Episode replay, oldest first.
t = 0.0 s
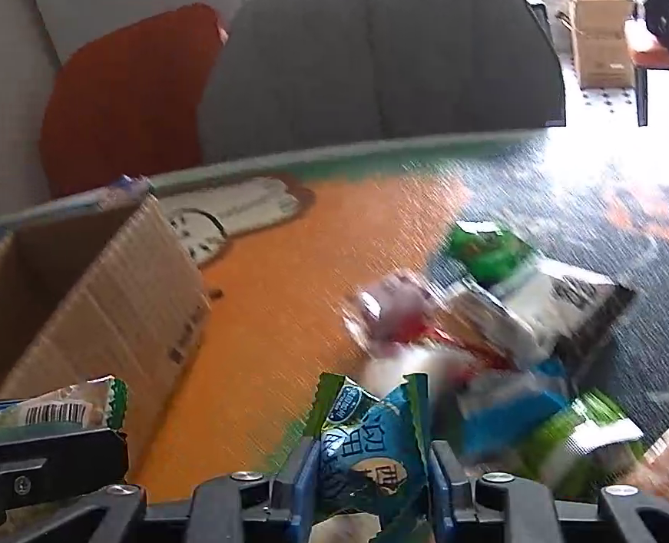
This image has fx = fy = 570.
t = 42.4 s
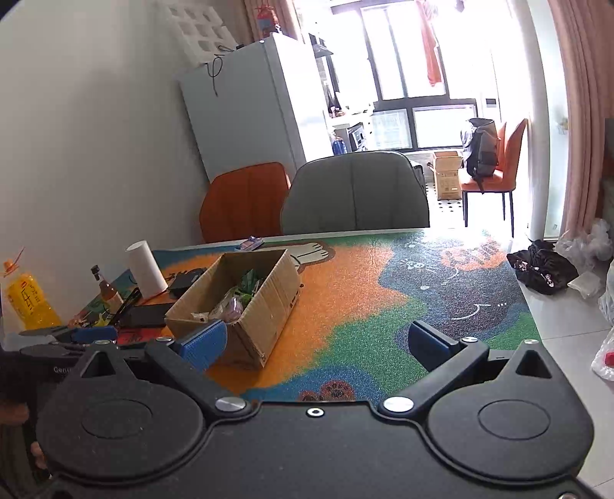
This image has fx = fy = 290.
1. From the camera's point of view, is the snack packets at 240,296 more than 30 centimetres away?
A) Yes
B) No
A) Yes
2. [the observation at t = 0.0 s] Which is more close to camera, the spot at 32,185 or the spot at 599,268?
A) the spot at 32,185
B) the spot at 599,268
B) the spot at 599,268
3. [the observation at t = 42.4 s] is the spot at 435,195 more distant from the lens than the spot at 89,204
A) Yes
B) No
A) Yes
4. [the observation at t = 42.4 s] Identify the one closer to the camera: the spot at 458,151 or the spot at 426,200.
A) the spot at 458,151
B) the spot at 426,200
B) the spot at 426,200
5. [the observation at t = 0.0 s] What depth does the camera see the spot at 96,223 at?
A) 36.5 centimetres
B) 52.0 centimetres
A) 36.5 centimetres
